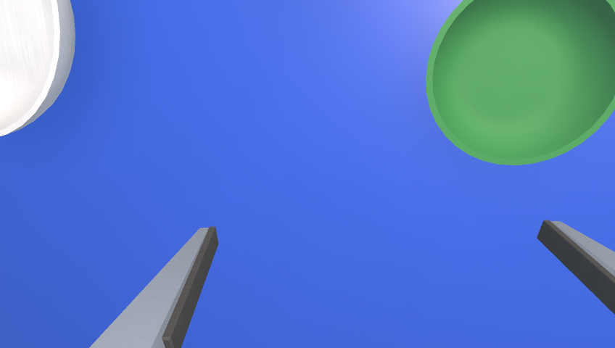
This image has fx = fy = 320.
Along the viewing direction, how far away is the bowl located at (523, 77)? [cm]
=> 15.8
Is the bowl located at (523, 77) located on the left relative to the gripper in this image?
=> no
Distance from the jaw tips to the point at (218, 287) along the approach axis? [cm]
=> 8.6
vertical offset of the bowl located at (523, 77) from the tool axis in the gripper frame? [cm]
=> up: 2.6
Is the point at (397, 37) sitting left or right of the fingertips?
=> right
